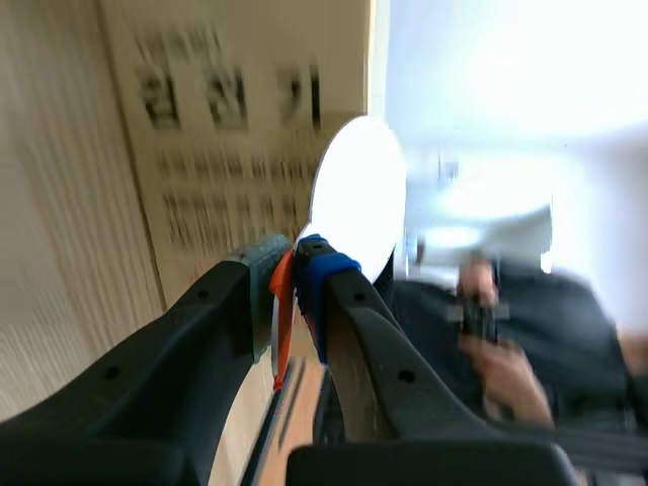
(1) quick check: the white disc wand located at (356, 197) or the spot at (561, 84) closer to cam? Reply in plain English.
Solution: The white disc wand located at (356, 197), it seems.
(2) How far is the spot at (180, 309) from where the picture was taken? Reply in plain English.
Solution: Somewhere near 0.076 meters.
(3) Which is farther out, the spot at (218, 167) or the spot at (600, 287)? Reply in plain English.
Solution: The spot at (600, 287) sits farther back.
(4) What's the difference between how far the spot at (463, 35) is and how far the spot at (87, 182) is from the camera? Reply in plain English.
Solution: It's 1.446 meters deeper.
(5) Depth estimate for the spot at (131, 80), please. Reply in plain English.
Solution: 0.153 meters or so.
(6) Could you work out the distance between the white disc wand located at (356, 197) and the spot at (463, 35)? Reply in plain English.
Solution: 1.740 meters
